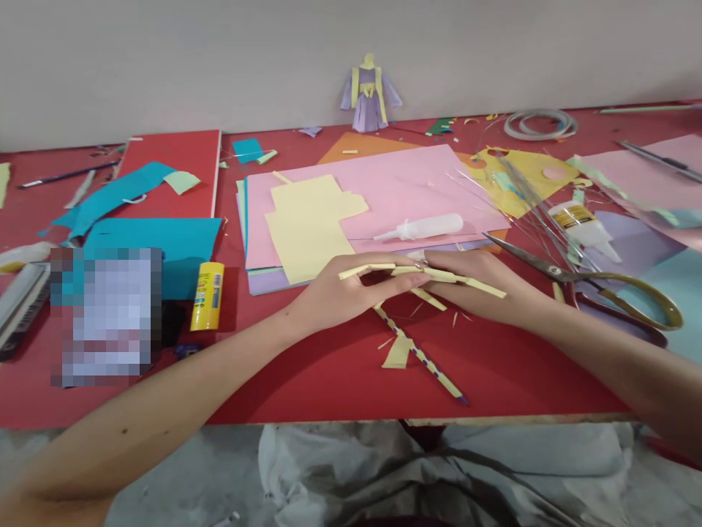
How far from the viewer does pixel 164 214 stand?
1.009ft

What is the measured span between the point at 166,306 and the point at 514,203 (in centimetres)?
46.2

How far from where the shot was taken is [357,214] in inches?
11.87

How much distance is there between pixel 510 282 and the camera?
18.9cm

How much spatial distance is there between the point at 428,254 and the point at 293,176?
258 mm

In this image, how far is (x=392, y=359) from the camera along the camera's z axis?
0.732 feet

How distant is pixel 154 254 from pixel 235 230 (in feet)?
0.321

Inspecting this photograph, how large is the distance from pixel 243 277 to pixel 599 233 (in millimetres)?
413

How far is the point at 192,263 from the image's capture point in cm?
27.8

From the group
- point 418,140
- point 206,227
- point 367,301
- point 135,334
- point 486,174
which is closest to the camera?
point 367,301

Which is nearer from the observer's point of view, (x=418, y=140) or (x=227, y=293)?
(x=227, y=293)

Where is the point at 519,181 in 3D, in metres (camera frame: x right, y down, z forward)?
(0.235, -0.151, 0.327)

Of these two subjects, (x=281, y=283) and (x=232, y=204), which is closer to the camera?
(x=281, y=283)

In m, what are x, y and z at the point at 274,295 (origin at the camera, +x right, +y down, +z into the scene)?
(-0.089, 0.049, 0.262)

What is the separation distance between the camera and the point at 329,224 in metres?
0.296

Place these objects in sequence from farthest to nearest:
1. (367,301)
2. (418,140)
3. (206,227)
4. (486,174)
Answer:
(418,140), (486,174), (206,227), (367,301)

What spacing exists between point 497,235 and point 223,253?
13.69 inches

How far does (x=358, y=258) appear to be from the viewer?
0.626 ft

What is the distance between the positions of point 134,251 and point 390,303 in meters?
0.290

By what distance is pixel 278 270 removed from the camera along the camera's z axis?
274mm

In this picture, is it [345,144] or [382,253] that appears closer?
[382,253]

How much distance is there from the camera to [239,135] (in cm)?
39.8

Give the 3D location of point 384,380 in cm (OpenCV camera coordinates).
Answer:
(3.1, 14.5, 21.7)
